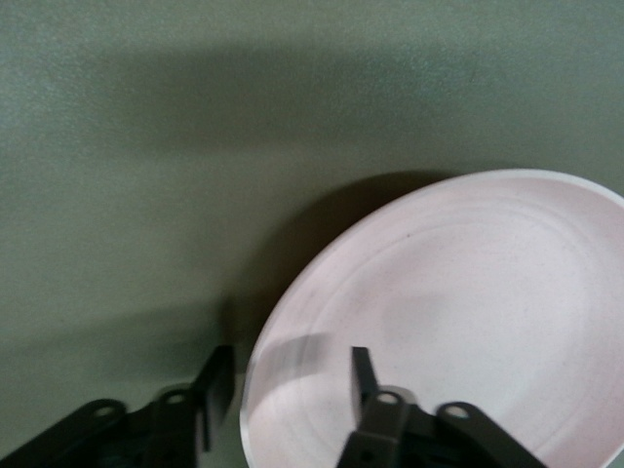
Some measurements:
The pale pink plate near (468, 322) — depth? -> 17.6 cm.
The spot at pixel (496, 81) — depth? -> 14.8 cm.
The spot at pixel (366, 292) — depth? -> 15.4 cm.
